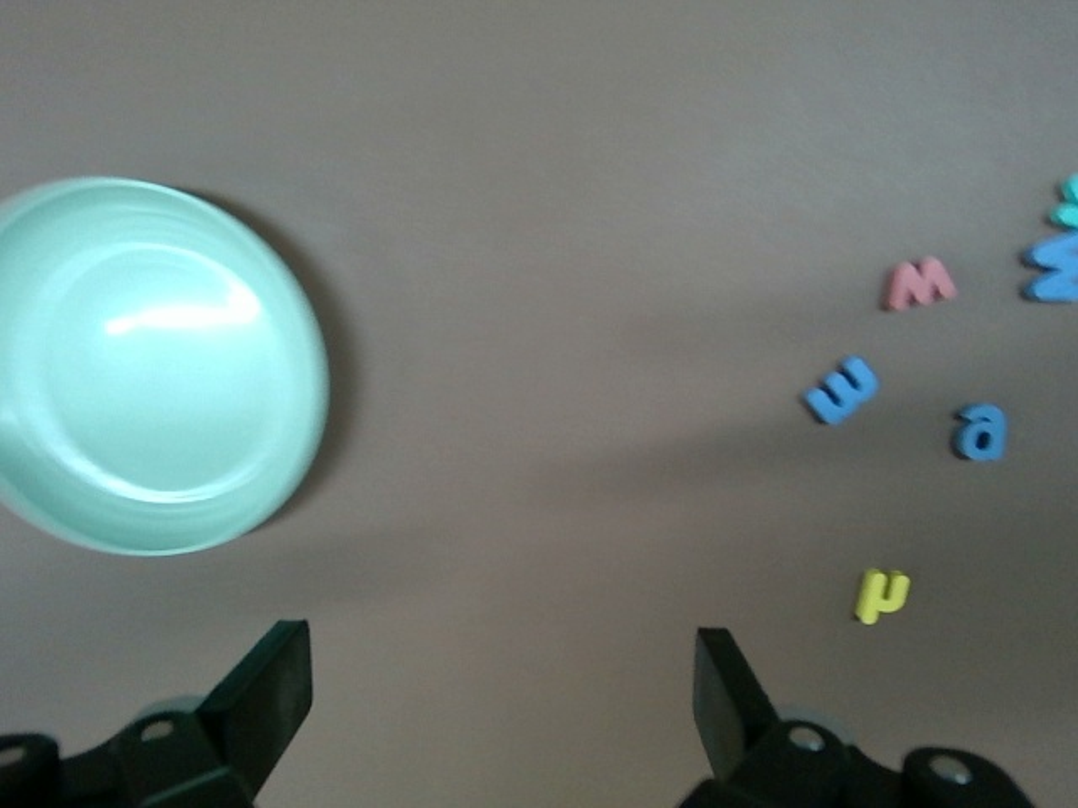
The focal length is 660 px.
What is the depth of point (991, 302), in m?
0.372
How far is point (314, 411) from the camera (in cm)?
34.3
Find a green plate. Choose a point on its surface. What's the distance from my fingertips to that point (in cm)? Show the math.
Where the fingertips would meet: at (503, 658), depth ~ 16.4 cm
Green plate: at (165, 379), depth ~ 36.1 cm
Forward = object depth - fingertip depth = 36.1 - 16.4 = 19.7 cm
Right of the fingertips ~ -20.0 cm
Down from the fingertips ~ -8.0 cm
Total distance = sqrt(forward**2 + right**2 + down**2) = sqrt(19.7**2 + (-20.0)**2 + (-8.0)**2) = 29.2 cm
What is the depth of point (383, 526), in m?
0.386
